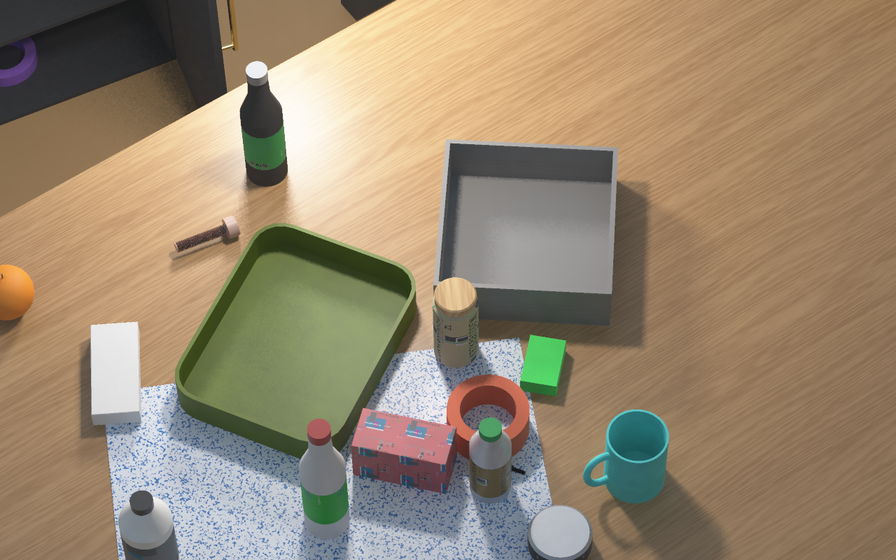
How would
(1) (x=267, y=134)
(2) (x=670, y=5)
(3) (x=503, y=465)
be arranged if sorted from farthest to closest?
(2) (x=670, y=5) > (1) (x=267, y=134) > (3) (x=503, y=465)

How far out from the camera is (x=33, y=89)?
5.111 metres

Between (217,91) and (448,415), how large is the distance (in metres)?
1.133

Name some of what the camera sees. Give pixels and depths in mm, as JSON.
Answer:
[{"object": "box", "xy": [404, 451], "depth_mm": 3786}, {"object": "bin", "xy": [530, 229], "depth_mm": 4076}]

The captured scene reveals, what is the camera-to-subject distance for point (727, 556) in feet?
12.398

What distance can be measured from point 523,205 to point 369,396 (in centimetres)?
38.9

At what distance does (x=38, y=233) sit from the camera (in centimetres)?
408.5

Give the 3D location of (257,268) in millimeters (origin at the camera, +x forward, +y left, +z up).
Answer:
(4041, 268, 16)

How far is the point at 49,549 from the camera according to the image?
379.6 cm

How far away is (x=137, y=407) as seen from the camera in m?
3.884

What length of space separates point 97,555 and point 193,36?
132.0 cm

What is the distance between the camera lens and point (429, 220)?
4.090 meters

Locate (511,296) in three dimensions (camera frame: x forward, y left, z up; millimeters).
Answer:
(3942, -87, -23)

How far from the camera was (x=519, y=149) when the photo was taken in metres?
4.070

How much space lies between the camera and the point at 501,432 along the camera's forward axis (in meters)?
3.722

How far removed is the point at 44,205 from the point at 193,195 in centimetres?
21.3

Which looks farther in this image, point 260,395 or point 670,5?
point 670,5

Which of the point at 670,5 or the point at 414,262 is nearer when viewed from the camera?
the point at 414,262
